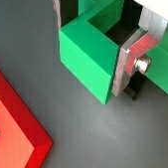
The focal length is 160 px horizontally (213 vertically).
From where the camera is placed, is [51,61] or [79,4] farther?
[51,61]

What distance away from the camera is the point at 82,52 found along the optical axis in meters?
0.14

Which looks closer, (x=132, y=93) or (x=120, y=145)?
(x=132, y=93)

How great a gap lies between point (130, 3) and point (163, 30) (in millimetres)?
128

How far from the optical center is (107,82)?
134mm

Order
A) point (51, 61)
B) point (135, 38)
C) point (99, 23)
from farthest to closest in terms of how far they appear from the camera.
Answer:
point (51, 61) → point (99, 23) → point (135, 38)

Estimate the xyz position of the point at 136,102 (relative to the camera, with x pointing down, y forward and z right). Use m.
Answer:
(0.020, 0.222, 0.075)

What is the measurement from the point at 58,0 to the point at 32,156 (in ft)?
0.53

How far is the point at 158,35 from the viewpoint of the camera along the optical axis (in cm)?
9.7

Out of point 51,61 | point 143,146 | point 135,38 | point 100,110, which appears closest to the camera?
point 135,38

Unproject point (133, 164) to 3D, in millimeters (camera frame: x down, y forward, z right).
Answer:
(84, 215, 69)

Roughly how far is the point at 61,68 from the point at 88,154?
0.12m

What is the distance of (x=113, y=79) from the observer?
13.6 cm

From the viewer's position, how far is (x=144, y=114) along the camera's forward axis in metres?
0.22

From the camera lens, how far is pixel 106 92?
0.460 ft

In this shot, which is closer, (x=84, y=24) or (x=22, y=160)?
(x=84, y=24)

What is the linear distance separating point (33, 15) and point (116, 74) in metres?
0.24

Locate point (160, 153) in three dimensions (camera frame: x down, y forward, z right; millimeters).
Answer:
(69, 205, 102)

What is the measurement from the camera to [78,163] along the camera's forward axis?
243 mm

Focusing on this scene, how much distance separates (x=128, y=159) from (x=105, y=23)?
5.64 inches

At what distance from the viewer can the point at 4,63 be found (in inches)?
12.50

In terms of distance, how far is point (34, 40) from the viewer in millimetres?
296

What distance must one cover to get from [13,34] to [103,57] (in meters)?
0.25
